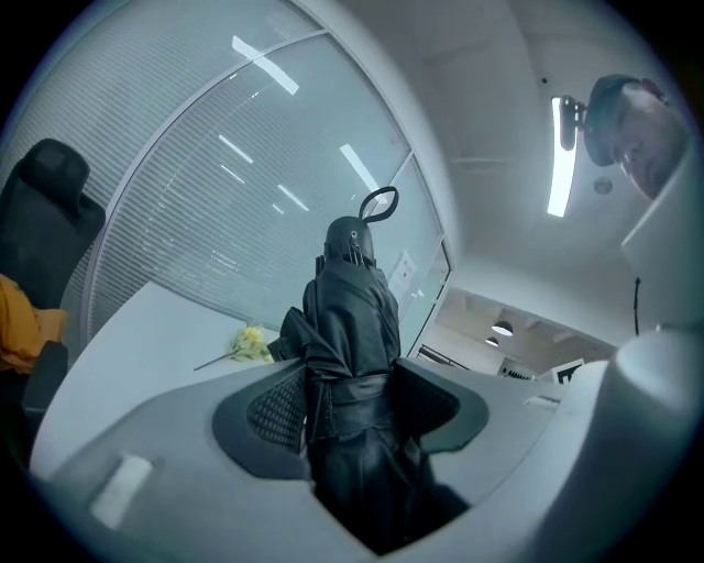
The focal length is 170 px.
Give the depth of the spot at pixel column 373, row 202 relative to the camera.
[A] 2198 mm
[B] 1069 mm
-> [B] 1069 mm
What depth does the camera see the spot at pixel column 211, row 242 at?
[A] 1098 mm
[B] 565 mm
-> [B] 565 mm
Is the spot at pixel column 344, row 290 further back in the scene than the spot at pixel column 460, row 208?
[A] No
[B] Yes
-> [A] No
